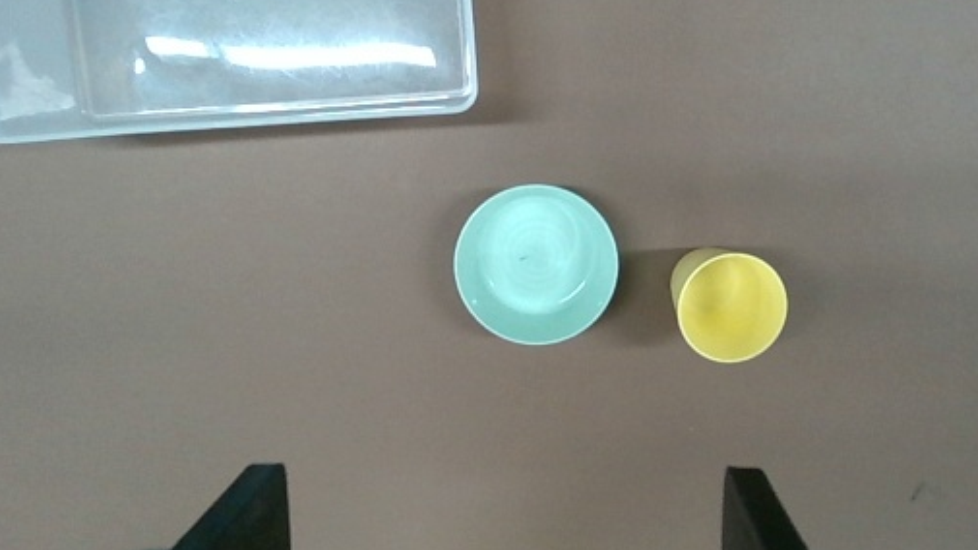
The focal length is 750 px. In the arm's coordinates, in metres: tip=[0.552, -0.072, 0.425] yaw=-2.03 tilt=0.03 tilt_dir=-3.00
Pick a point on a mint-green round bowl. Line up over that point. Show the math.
Mint-green round bowl: pixel (535, 250)
Spot straight below the gripper: (530, 247)
Error right in the picture ~ 0.003 m
Error up in the picture ~ -0.002 m
Picture right, in the arm's axes = (cos(yaw), sin(yaw)) = (cos(-2.03), sin(-2.03)) = (-0.443, -0.896)
Picture up, in the arm's axes = (-sin(yaw), cos(yaw)) = (0.896, -0.443)
Move = error right * picture right + error up * picture up = 0.003 * (-0.443, -0.896) + (-0.002) * (0.896, -0.443) = (-0.003, -0.002) m
Goal = tip + move = (0.552, -0.072) + (-0.003, -0.002) = (0.549, -0.074) m
Distance to move = sqrt((-0.003)**2 + (-0.002)**2) = 0.004 m
Lined up before the move (within 0.02 m)? 0.004 < 0.02, so yes
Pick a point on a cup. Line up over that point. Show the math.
Cup: pixel (729, 293)
Spot straight below the gripper: (530, 247)
Error right in the picture ~ 0.153 m
Error up in the picture ~ -0.037 m
Picture right, in the arm's axes = (cos(yaw), sin(yaw)) = (cos(-2.03), sin(-2.03)) = (-0.443, -0.896)
Picture up, in the arm's axes = (-sin(yaw), cos(yaw)) = (0.896, -0.443)
Move = error right * picture right + error up * picture up = 0.153 * (-0.443, -0.896) + (-0.037) * (0.896, -0.443) = (-0.101, -0.121) m
Goal = tip + move = (0.552, -0.072) + (-0.101, -0.121) = (0.451, -0.193) m
Distance to move = sqrt((-0.101)**2 + (-0.121)**2) = 0.158 m
Lined up before the move (within 0.02 m)? 0.158 >= 0.02, so no
